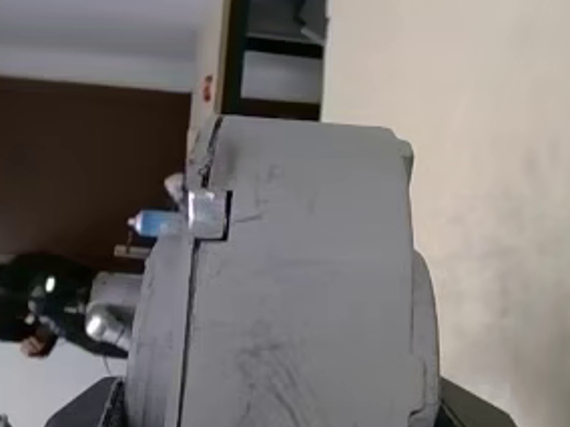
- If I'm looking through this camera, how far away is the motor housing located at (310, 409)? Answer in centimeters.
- 8.1 centimeters
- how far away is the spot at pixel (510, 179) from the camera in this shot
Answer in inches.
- 11.9 inches
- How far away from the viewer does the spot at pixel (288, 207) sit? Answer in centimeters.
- 9.6 centimeters
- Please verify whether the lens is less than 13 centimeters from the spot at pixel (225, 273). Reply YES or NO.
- YES
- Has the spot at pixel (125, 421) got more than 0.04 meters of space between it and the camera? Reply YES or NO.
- YES
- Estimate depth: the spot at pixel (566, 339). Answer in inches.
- 9.9 inches
